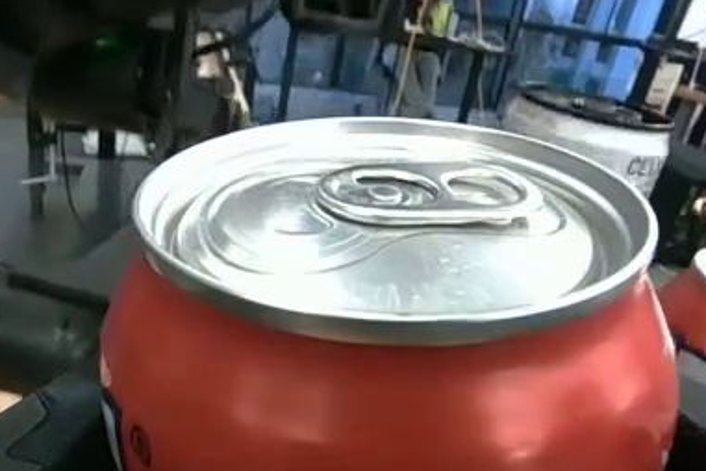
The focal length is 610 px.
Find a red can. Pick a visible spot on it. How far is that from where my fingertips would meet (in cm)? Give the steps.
Where the fingertips would meet: at (374, 347), depth ~ 10.9 cm
Red can: at (386, 381), depth ~ 5.9 cm
Forward = object depth - fingertip depth = 5.9 - 10.9 = -5.0 cm
Right of the fingertips ~ -0.4 cm
Down from the fingertips ~ -0.5 cm
Total distance = sqrt(forward**2 + right**2 + down**2) = sqrt((-5.0)**2 + (-0.4)**2 + (-0.5)**2) = 5.0 cm
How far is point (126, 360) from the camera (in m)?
0.069
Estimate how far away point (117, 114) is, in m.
0.296
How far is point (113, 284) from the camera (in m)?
0.326
